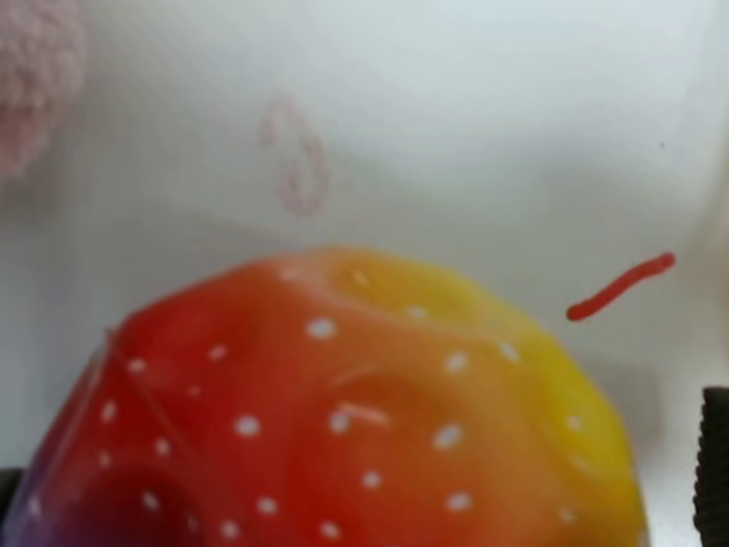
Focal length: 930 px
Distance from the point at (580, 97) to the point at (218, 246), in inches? 2 inches or so.
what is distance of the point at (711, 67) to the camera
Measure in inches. Depth: 5 inches.
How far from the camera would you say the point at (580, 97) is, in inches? Roughly 5 inches from the viewpoint.
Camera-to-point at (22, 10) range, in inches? Maybe 4 inches.
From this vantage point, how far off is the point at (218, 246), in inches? The point at (218, 246) sits about 5 inches away.
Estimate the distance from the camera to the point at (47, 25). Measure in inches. 4 inches.
